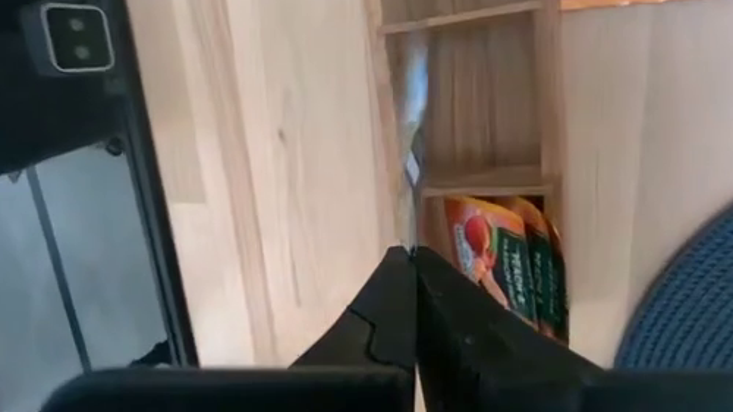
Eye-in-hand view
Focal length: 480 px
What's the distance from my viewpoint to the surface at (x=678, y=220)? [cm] 23 cm
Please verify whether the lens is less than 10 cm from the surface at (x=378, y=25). nope
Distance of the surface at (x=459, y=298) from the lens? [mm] 78 mm
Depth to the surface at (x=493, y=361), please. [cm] 6 cm
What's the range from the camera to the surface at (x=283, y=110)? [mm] 304 mm
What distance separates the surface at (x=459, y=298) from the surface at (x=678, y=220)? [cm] 20 cm
